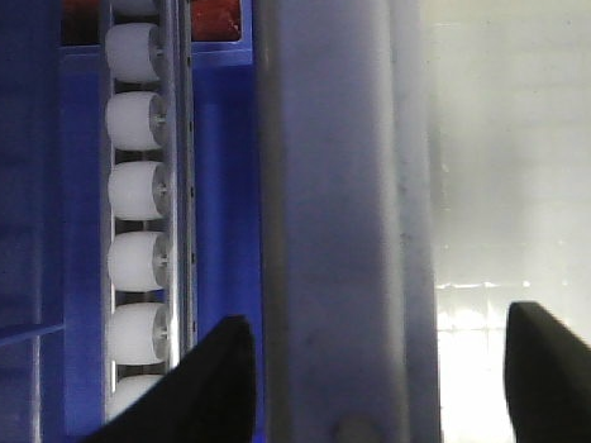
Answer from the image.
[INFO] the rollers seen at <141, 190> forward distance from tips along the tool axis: 8in
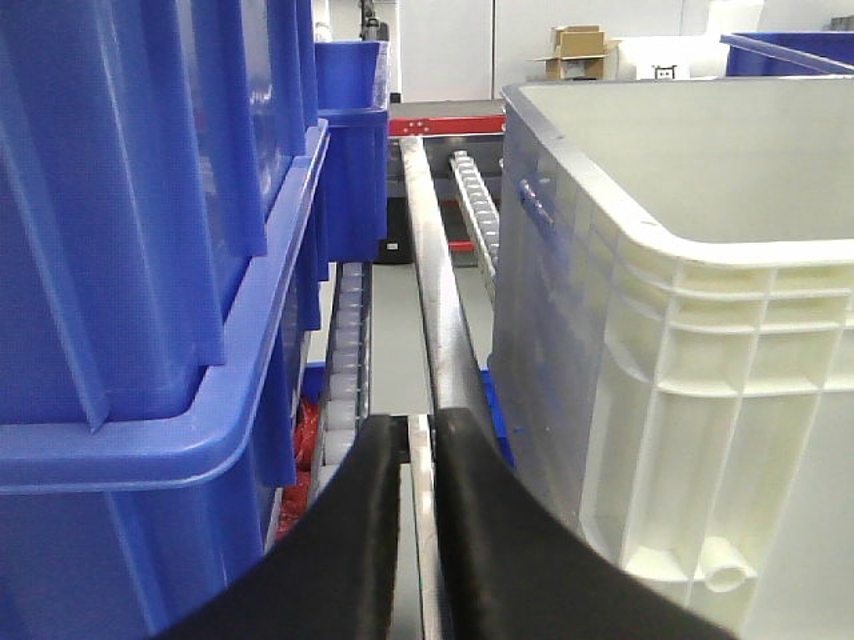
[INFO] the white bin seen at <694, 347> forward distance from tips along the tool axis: 3in
